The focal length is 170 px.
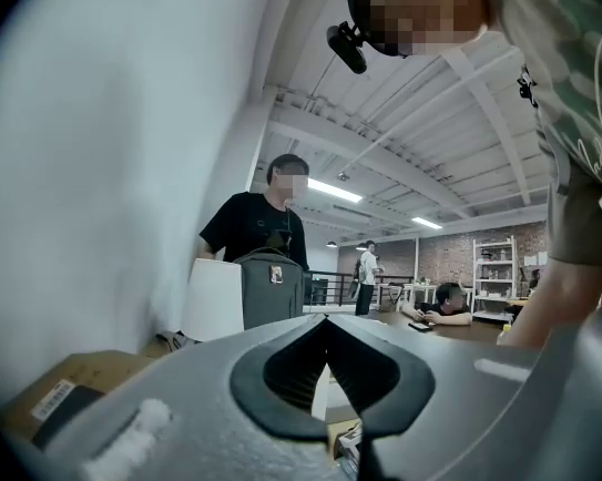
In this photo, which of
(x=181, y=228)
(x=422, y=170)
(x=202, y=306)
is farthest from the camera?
(x=422, y=170)

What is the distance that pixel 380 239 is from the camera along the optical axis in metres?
4.738

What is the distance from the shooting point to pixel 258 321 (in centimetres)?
51.0

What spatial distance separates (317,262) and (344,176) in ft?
10.798

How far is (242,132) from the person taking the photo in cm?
132.0

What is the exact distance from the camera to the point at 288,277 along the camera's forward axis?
617mm

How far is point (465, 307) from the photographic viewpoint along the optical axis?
0.951 meters

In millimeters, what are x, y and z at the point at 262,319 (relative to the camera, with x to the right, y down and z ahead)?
(-130, 257, 517)

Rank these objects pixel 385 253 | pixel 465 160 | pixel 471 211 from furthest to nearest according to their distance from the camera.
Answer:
pixel 385 253, pixel 471 211, pixel 465 160

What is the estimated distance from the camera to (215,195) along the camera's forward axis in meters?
1.176

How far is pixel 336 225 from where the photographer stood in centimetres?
462.5

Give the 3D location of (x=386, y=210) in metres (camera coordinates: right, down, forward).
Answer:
(2.353, -0.850, 4.221)

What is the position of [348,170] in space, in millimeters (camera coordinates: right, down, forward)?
(908, -1380, 3013)

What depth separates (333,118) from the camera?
186.7 cm

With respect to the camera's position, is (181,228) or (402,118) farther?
(402,118)

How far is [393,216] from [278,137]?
3.596 metres

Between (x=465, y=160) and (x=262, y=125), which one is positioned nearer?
(x=262, y=125)

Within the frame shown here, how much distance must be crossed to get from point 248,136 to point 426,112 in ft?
6.674

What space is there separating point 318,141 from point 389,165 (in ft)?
3.766

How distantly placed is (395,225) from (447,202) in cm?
179.8

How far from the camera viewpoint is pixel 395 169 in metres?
2.202

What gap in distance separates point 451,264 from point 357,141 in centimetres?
431.5

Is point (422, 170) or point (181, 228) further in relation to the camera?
point (422, 170)
